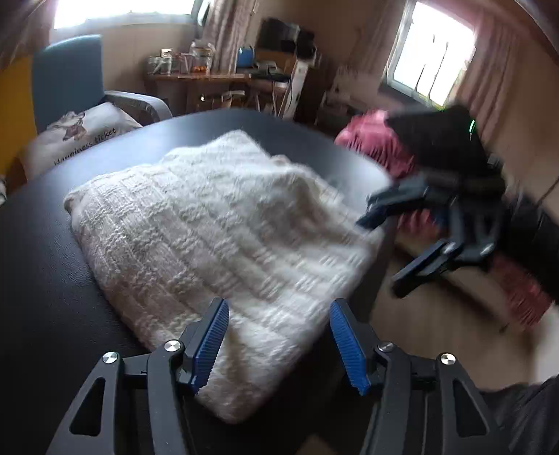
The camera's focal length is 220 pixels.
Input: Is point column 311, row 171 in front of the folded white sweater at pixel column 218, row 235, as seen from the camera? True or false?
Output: False.
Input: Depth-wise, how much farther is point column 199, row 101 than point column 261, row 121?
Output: 52.8 cm.
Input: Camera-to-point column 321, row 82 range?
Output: 228.7 cm.
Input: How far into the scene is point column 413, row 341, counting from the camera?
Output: 75.4 cm.
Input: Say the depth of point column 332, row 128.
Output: 241.9 cm.
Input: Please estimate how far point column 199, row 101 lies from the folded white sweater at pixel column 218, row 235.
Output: 126.0 cm.
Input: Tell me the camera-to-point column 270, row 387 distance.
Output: 10.7 cm.
